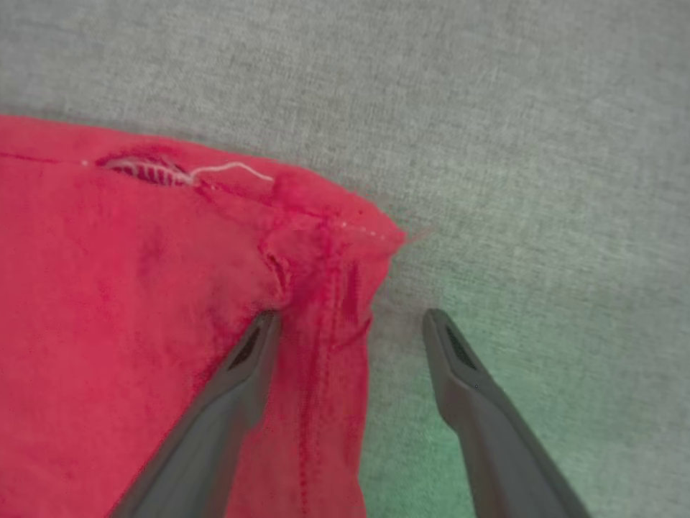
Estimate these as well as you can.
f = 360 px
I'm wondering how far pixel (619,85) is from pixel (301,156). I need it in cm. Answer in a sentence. Between pixel (301,156) and pixel (619,85), the distance is 10.1 cm.
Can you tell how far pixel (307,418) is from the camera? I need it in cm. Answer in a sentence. Pixel (307,418) sits 9.5 cm from the camera.
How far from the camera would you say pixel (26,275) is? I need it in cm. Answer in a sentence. The camera sees pixel (26,275) at a depth of 9.6 cm.
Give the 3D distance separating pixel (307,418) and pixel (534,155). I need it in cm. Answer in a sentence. The distance of pixel (307,418) from pixel (534,155) is about 10.1 cm.
